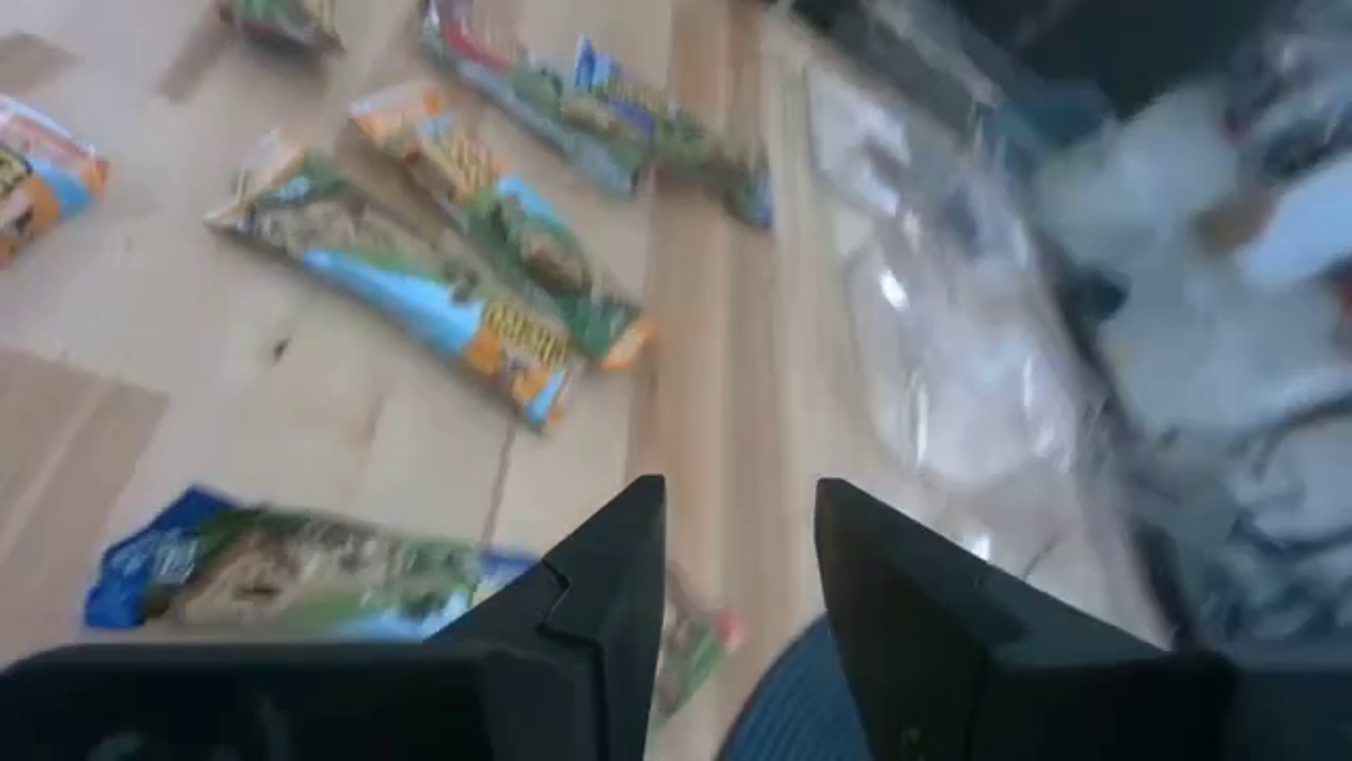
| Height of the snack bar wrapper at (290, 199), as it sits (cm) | 1.7 |
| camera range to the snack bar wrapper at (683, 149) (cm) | 35.8 |
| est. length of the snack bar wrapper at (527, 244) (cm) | 14.1 |
